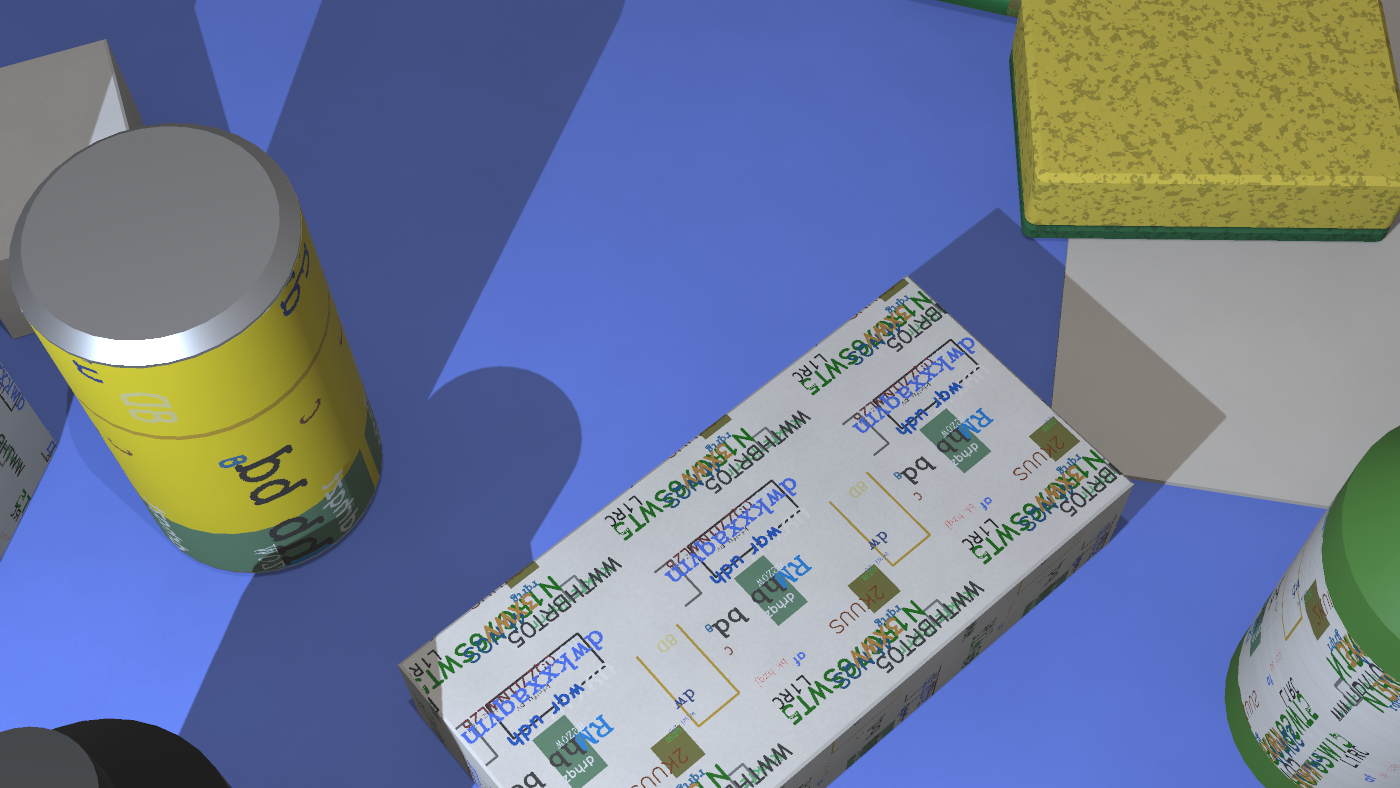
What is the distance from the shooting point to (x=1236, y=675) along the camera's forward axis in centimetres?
47.9

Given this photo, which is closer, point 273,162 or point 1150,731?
point 273,162

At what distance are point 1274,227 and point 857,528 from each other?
17.2 cm

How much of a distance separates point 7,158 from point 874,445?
10.27 inches

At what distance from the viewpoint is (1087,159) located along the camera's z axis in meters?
0.53

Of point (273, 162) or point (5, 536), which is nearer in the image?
point (273, 162)

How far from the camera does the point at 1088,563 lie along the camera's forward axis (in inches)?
20.01

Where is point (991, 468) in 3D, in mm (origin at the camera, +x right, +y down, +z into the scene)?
(75, 19, 479)

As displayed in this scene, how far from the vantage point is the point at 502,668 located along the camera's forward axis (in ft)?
1.49

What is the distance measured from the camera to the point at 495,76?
59.2 centimetres

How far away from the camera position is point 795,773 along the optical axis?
1.450 feet

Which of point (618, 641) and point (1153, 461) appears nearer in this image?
point (618, 641)

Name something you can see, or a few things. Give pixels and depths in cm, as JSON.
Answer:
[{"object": "box", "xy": [780, 575], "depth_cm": 46.6}]

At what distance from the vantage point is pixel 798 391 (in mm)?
491

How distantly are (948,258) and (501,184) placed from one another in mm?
139

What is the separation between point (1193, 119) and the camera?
0.54m

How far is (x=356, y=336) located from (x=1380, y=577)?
0.30 m

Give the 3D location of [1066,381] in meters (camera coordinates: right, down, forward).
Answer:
(0.105, -0.004, 0.534)
